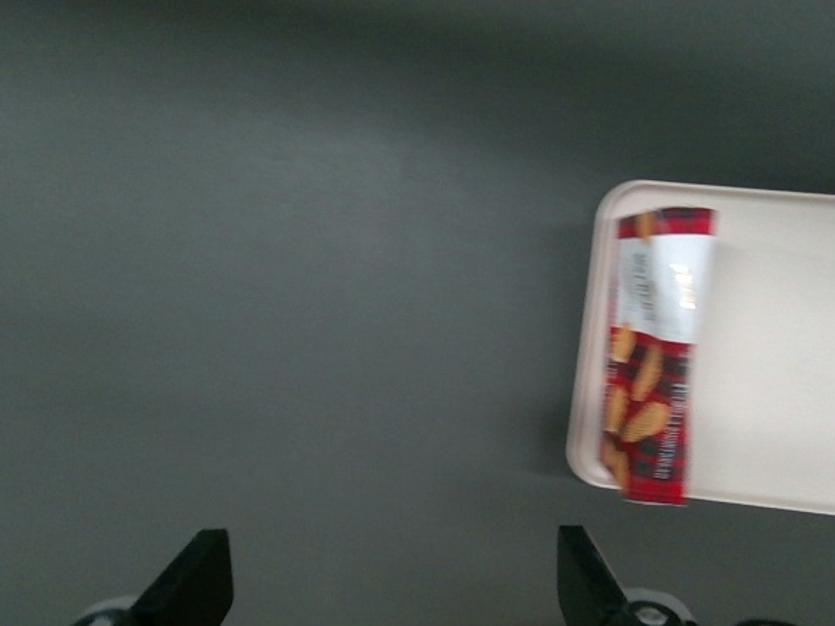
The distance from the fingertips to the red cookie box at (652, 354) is 29.2 centimetres.
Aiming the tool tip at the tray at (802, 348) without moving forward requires 32.4 centimetres to the right and 0.7 centimetres up.
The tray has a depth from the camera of 46.3 centimetres.
